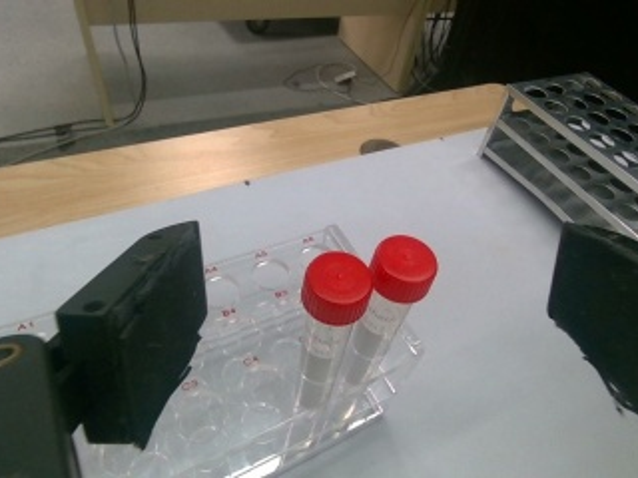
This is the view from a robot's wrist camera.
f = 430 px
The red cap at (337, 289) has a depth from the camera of 12.6cm.
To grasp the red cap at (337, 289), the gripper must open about 1.9cm.
